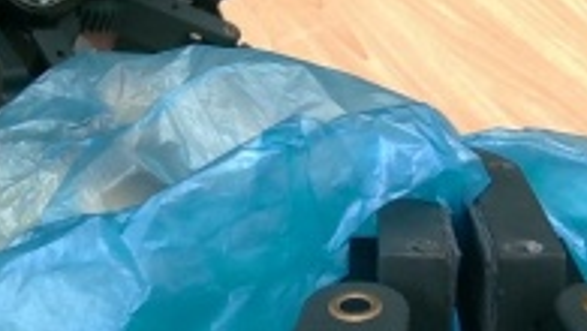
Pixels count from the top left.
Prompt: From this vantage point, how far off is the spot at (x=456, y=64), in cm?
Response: 46.4 centimeters.

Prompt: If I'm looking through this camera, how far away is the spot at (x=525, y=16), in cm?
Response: 48.4 centimeters.

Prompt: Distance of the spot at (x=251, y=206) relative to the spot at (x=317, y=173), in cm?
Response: 1.1 centimeters.

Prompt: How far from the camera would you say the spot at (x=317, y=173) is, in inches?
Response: 4.0 inches.

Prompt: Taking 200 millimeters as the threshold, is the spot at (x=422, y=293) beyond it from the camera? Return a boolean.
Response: False

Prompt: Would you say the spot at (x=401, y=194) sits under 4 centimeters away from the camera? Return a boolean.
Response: False

